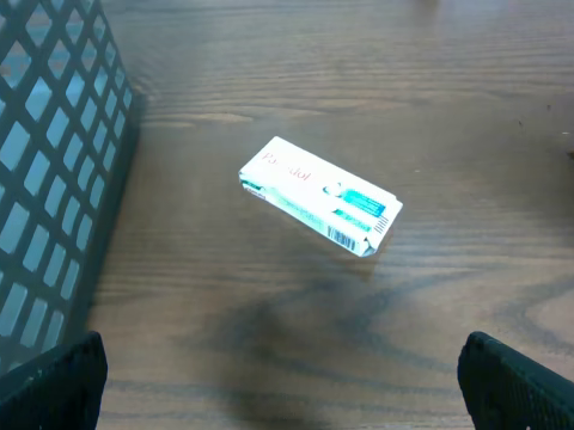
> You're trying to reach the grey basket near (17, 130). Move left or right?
left
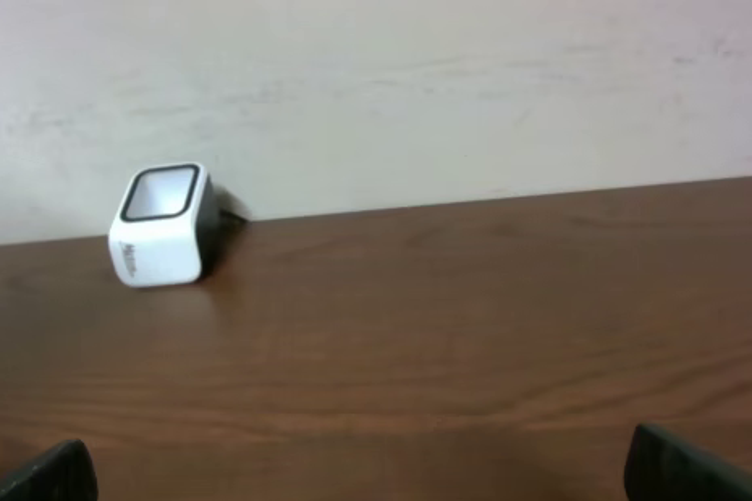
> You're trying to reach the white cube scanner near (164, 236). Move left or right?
left
